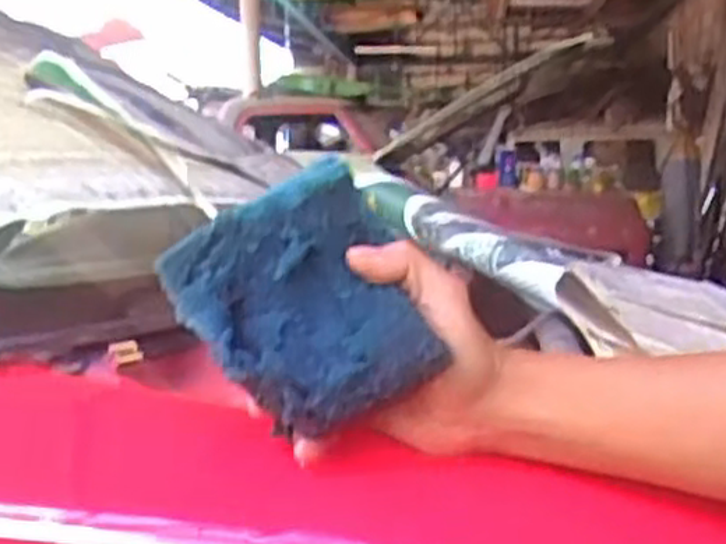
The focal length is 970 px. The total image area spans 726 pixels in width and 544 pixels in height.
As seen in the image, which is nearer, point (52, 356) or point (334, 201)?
point (334, 201)

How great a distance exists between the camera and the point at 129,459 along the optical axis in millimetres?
489

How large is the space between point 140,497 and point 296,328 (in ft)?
0.44

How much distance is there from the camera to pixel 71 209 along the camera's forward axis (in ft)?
2.15

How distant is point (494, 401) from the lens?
17.02 inches

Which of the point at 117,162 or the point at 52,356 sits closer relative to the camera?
the point at 52,356

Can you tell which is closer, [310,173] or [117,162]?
[310,173]

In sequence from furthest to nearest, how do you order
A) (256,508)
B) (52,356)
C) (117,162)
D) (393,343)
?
(117,162) > (52,356) > (256,508) > (393,343)

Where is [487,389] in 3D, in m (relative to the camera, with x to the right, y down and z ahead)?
(0.056, 0.053, 0.431)

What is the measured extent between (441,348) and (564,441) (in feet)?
0.25

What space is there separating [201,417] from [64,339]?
113 mm

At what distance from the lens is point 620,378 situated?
43.1cm

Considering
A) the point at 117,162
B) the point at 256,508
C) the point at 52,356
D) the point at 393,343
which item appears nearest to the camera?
the point at 393,343

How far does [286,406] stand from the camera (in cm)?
42.1

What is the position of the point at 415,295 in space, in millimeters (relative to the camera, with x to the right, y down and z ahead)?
(23, 10, 431)

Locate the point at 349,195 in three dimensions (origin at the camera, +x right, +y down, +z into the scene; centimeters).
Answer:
(-0.6, -3.3, 42.2)

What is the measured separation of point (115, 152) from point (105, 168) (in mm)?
35

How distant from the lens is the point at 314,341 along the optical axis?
0.43 metres

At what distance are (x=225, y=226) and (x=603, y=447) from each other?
19.4cm

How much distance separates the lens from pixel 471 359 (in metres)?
0.43

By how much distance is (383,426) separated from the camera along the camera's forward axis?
45.9cm

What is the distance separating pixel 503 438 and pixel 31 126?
489 mm

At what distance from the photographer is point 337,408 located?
424 millimetres
